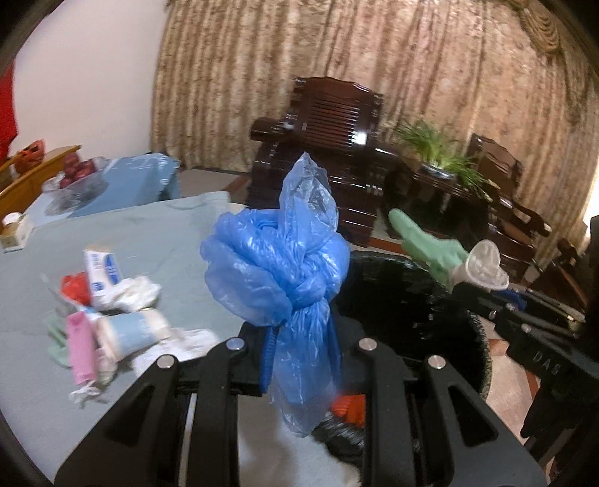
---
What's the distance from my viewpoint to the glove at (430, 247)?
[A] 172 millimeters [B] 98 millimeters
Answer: [A] 172 millimeters
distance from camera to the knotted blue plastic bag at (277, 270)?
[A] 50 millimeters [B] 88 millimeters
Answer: [B] 88 millimeters
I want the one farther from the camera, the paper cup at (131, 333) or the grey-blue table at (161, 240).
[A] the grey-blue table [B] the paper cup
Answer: [A] the grey-blue table
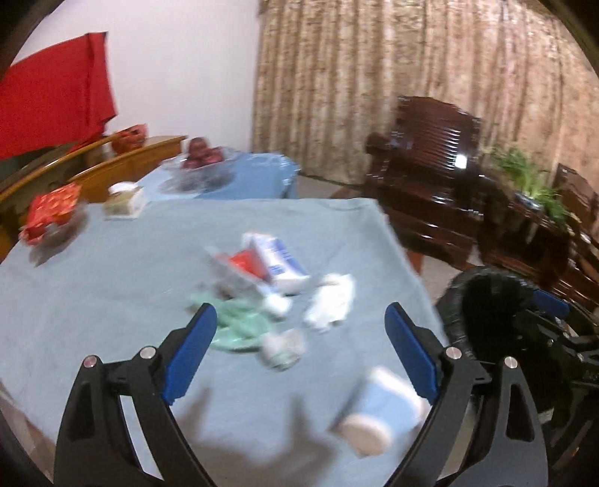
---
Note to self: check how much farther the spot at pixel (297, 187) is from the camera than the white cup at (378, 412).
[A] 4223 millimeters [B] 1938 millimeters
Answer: [B] 1938 millimeters
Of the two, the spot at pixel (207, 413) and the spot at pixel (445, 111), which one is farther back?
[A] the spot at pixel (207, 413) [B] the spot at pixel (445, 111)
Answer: [B] the spot at pixel (445, 111)
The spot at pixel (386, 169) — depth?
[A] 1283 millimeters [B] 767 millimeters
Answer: [A] 1283 millimeters
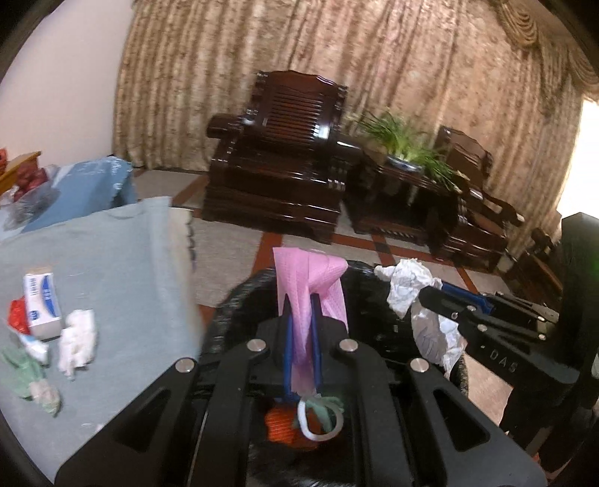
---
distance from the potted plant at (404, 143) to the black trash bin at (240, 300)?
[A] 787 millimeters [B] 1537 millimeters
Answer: [B] 1537 millimeters
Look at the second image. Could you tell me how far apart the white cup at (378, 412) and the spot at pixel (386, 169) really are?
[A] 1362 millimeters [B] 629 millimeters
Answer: [A] 1362 millimeters
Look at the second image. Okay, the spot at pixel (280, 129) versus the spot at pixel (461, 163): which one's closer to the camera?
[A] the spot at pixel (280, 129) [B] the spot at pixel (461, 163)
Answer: [B] the spot at pixel (461, 163)
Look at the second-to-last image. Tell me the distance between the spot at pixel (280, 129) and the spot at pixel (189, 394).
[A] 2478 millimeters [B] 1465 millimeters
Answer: [A] 2478 millimeters
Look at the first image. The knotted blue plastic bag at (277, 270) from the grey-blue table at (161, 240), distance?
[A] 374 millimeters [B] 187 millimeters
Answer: [A] 374 millimeters
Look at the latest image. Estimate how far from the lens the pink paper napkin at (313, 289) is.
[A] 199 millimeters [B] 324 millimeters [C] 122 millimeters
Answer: [C] 122 millimeters
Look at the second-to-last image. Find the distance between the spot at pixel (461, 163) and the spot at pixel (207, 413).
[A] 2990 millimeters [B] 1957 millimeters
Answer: [B] 1957 millimeters
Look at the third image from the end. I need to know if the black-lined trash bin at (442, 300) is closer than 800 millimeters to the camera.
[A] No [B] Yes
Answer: [B] Yes
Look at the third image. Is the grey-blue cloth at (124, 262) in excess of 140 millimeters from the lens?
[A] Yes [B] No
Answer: [A] Yes
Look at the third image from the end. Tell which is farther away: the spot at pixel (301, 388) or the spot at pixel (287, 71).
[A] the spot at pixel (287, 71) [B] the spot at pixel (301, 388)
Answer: [A] the spot at pixel (287, 71)
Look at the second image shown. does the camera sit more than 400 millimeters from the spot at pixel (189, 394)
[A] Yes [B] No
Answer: [B] No
